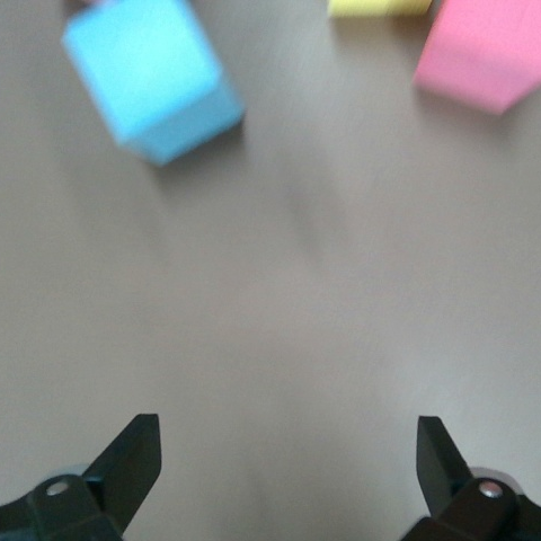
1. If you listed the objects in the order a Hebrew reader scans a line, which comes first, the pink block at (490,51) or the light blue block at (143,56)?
the pink block
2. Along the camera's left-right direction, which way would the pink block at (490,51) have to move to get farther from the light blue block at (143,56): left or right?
right
